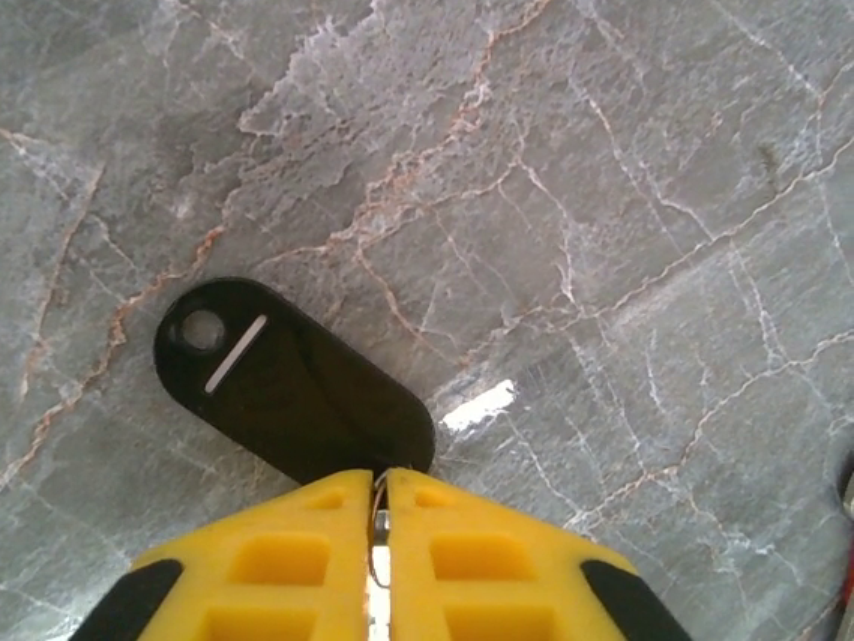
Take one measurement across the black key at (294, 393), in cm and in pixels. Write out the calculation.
Real size ~ 2.3 cm
Opposite edges: (252, 452), (337, 337)
Size in pixels = sqrt((337 - 252)**2 + (452 - 337)**2) = 143 px
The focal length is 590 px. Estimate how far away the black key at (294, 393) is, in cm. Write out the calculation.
Depth = focal length * real size / size in pixels = 590 * 2.3 / 143 = 9.5 cm
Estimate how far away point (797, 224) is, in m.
0.105
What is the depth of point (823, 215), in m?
0.106
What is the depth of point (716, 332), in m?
0.106
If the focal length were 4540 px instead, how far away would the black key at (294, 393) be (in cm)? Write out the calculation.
Depth = focal length * real size / size in pixels = 4540 * 2.3 / 143 = 73.0 cm
